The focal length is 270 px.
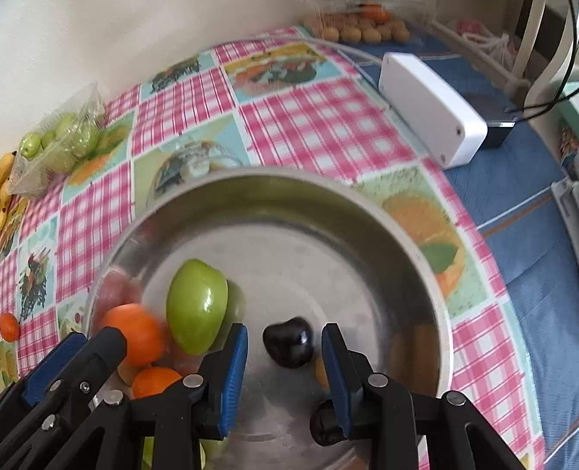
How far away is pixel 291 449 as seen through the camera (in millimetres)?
123

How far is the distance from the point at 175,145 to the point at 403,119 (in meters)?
0.217

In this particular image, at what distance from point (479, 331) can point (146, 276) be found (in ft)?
0.788

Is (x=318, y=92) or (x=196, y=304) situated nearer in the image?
(x=196, y=304)

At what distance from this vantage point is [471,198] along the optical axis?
174 millimetres

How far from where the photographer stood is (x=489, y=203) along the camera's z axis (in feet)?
0.560

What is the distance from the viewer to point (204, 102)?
0.257 metres

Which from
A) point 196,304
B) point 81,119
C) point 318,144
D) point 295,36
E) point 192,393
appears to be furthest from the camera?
point 295,36

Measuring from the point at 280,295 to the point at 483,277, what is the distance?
14.4 centimetres

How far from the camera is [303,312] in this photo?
6.26 inches

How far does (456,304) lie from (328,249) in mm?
95

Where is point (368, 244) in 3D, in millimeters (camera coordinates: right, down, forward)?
(47, 5, 152)

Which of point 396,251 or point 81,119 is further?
point 81,119

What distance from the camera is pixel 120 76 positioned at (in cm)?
30.3

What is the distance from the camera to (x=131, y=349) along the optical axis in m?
0.126

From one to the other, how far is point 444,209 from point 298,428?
0.593 ft

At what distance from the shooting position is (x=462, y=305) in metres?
0.144

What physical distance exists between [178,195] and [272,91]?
15.5 cm

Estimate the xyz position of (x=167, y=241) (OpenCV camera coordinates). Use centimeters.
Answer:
(-8.9, 0.3, 18.1)

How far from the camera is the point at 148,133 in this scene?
253mm

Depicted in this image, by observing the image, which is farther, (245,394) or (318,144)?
(318,144)

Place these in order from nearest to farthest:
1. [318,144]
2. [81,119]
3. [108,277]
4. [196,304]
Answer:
[196,304] → [108,277] → [318,144] → [81,119]

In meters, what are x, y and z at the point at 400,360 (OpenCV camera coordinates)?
(0.065, 0.071, 0.132)
